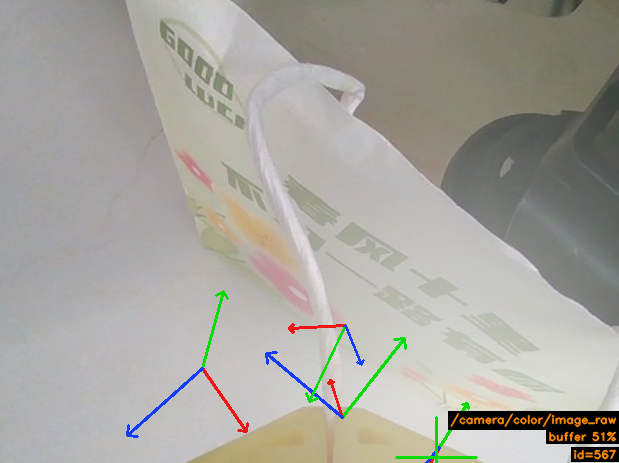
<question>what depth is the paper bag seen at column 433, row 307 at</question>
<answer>17.8 centimetres.</answer>
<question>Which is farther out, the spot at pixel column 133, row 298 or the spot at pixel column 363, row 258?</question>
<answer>The spot at pixel column 133, row 298.</answer>
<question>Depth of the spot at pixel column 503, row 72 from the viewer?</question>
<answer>31.1 centimetres.</answer>
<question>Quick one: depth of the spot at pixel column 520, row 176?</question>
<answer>19.6 centimetres.</answer>
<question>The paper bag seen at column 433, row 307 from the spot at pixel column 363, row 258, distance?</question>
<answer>2.8 centimetres.</answer>
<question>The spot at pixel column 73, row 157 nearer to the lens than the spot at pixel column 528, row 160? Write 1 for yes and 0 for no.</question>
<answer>0</answer>
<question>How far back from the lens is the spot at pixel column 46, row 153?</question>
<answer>38.5 centimetres.</answer>
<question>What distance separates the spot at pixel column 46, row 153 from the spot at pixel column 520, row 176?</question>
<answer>32.2 centimetres.</answer>
